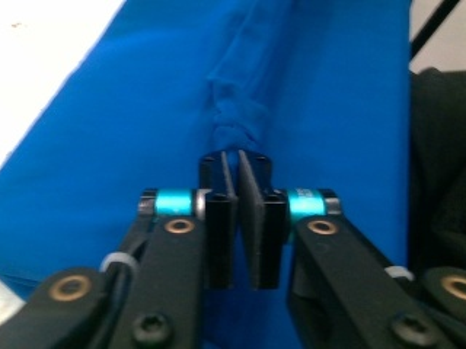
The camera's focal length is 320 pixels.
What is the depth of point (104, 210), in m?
0.124
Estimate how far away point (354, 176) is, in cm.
13.1
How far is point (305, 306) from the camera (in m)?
0.072
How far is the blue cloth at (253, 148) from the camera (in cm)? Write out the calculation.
Real span ≈ 18.5 cm
Opposite edges: (16, 148), (407, 148)
Span in the image = 407 - 16 = 391 px
Distance from the camera = focal length * real span / span in the image = 320 * 18.5 / 391 = 15.1 cm
